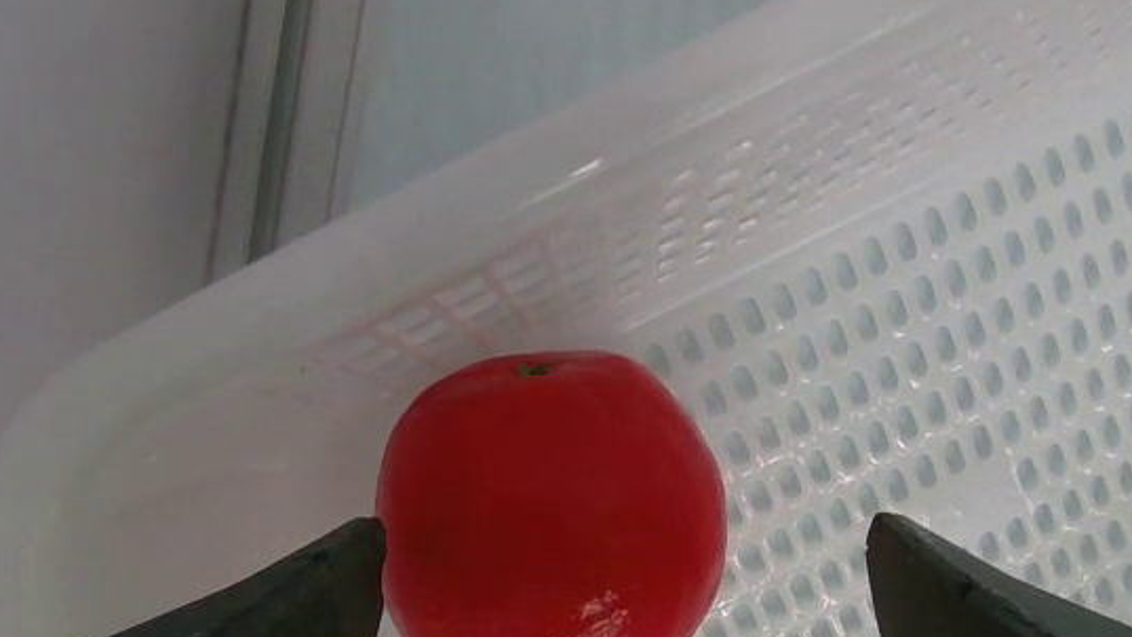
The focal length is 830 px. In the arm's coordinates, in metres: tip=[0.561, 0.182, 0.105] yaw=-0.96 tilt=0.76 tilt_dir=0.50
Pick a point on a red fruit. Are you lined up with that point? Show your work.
Red fruit: pixel (549, 526)
Where the gripper would land, going straight down: (625, 534)
Gap right in the picture ≈ -0.013 m
Gap up in the picture ≈ 0.002 m
Picture right, in the arm's axes = (cos(yaw), sin(yaw)) = (cos(-0.96), sin(-0.96)) = (0.574, -0.819)
Picture up, in the arm's axes = (-sin(yaw), cos(yaw)) = (0.819, 0.574)
Move = gap right × picture right + gap up × picture up = -0.013 × (0.574, -0.819) + 0.002 × (0.819, 0.574) = (-0.006, 0.012) m
Target = tip + move = (0.561, 0.182) + (-0.006, 0.012) = (0.555, 0.194) m
Distance to move = √((-0.006)² + 0.012²) = 0.013 m
Lined up (within 0.02 m)? 0.013 < 0.02, so yes
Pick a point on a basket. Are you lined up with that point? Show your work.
Basket: pixel (1050, 346)
Where the gripper would land, going straight down: (625, 534)
Gap right in the picture ≈ 0.129 m
Gap up in the picture ≈ 0.031 m
Picture right, in the arm's axes = (cos(yaw), sin(yaw)) = (cos(-0.96), sin(-0.96)) = (0.574, -0.819)
Picture up, in the arm's axes = (-sin(yaw), cos(yaw)) = (0.819, 0.574)
Move = gap right × picture right + gap up × picture up = 0.129 × (0.574, -0.819) + 0.031 × (0.819, 0.574) = (0.099, -0.088) m
Target = tip + move = (0.561, 0.182) + (0.099, -0.088) = (0.660, 0.094) m
Distance to move = √(0.099² + (-0.088)²) = 0.132 m
Lined up (within 0.02 m)? 0.132 ≥ 0.02, so no
